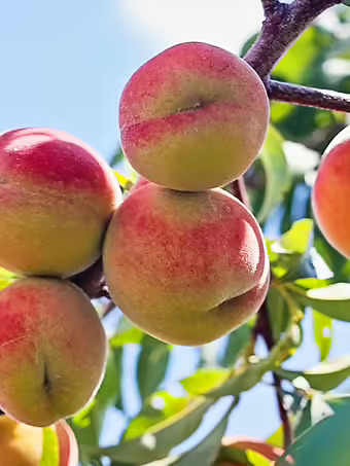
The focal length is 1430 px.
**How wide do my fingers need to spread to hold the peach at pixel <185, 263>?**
Looks like 6.6 centimetres.

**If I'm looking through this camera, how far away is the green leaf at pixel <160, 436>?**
74.9 centimetres.

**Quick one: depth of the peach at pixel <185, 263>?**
The depth is 59.0 centimetres.

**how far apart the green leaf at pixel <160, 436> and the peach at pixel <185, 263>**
About 18.5 centimetres apart.

